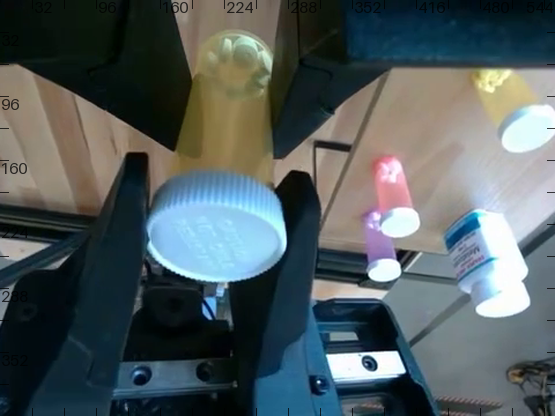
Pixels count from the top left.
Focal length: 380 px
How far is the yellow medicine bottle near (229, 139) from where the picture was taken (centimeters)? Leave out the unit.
7.6

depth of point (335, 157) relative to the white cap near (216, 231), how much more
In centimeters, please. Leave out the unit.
42.6

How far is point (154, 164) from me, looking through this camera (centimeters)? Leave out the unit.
51.3

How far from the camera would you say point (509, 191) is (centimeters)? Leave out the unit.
32.4

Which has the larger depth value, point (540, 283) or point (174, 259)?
point (540, 283)

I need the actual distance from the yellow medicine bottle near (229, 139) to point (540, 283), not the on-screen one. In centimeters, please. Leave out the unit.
271.0

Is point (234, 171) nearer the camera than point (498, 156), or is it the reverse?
point (234, 171)

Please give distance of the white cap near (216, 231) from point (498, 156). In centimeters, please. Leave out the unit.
29.3

